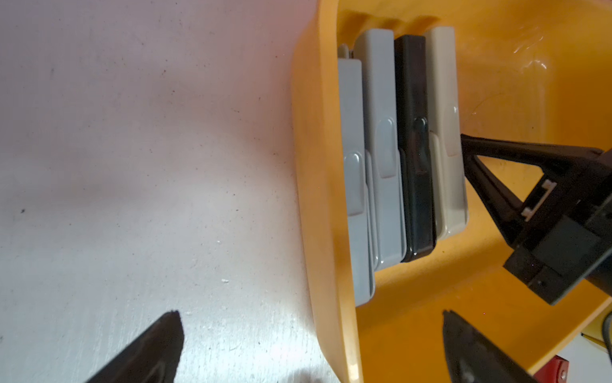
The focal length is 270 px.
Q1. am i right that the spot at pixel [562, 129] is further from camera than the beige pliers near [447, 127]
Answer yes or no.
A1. yes

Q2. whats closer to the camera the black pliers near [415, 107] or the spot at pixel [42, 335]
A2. the spot at pixel [42, 335]

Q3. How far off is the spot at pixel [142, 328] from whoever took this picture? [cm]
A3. 14.4 cm

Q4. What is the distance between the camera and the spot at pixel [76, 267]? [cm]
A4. 12.9 cm

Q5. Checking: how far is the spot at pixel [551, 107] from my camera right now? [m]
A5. 0.303 m

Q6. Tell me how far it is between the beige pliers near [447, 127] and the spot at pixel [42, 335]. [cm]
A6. 24.7 cm

